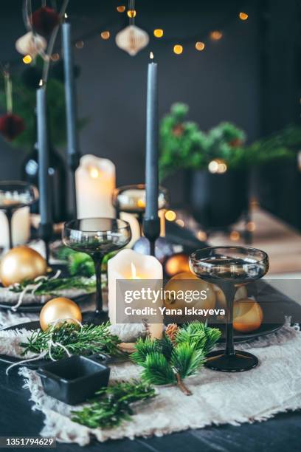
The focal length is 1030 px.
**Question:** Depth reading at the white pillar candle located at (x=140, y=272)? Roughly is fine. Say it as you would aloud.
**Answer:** one hundred thirty-six centimetres

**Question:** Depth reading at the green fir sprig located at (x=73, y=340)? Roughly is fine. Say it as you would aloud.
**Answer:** one hundred twenty-nine centimetres

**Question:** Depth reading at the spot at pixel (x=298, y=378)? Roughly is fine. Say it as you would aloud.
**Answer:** one hundred twenty-six centimetres

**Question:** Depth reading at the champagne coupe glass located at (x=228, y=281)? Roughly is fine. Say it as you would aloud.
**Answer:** one hundred twenty-six centimetres

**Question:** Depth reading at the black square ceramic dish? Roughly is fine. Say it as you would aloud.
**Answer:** one hundred twenty-two centimetres

